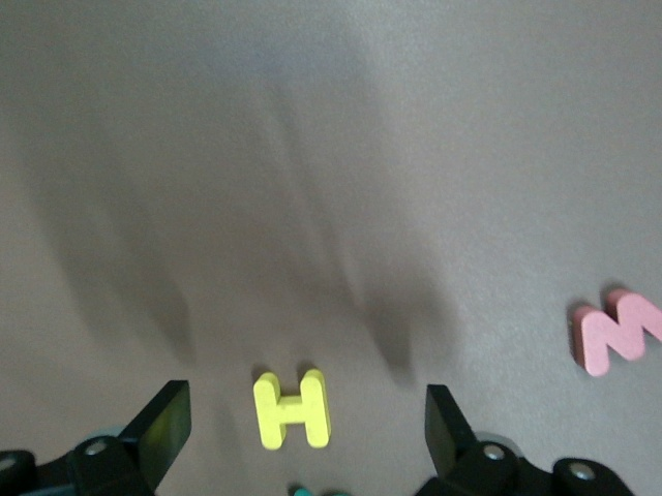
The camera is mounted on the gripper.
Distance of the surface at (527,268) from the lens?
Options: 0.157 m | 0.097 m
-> 0.157 m
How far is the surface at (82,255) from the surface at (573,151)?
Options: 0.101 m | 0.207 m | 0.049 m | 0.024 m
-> 0.207 m
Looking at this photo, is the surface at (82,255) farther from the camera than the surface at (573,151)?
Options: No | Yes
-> Yes
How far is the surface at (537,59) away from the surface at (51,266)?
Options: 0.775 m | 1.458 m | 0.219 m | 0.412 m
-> 0.219 m
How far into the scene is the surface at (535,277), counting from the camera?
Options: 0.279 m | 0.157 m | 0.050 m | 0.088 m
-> 0.157 m
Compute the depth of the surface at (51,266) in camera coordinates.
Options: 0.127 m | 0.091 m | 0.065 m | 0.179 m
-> 0.179 m
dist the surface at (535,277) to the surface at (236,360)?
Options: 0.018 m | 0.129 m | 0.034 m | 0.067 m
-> 0.129 m
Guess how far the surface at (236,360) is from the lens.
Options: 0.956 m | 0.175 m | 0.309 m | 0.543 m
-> 0.175 m
